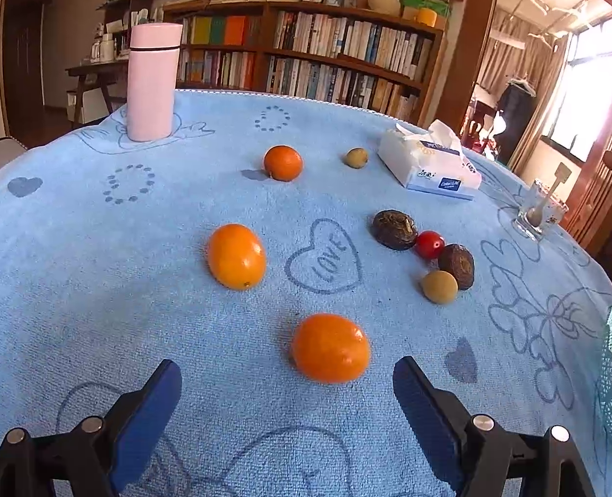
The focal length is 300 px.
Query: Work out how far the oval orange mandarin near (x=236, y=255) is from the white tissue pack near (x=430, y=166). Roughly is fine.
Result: 27cm
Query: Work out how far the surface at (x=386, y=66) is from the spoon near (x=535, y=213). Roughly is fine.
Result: 104cm
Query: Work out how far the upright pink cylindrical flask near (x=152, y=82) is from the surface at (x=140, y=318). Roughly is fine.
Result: 29cm
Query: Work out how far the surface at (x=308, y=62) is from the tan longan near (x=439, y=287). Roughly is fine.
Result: 139cm
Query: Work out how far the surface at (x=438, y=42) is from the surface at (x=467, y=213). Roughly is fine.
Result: 99cm
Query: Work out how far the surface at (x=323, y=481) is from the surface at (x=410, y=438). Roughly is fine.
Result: 5cm
